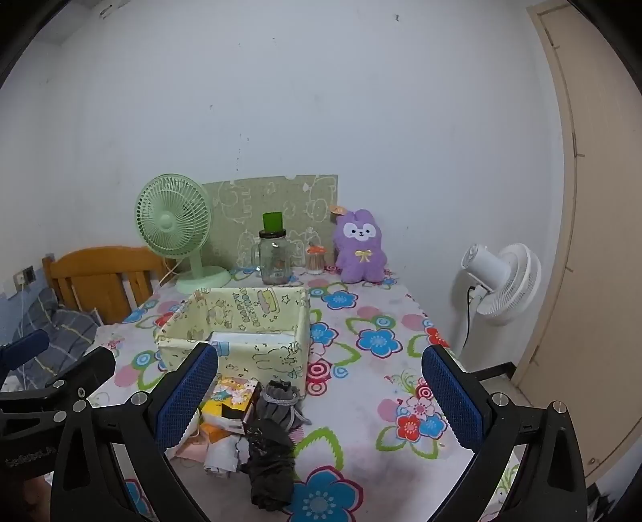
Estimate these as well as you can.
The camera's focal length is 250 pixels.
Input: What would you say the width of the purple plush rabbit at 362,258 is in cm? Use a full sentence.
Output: The purple plush rabbit at 362,258 is approximately 11.7 cm in width.
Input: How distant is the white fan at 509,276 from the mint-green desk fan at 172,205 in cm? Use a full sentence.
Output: The segment joining the mint-green desk fan at 172,205 and the white fan at 509,276 has a length of 94.9 cm.
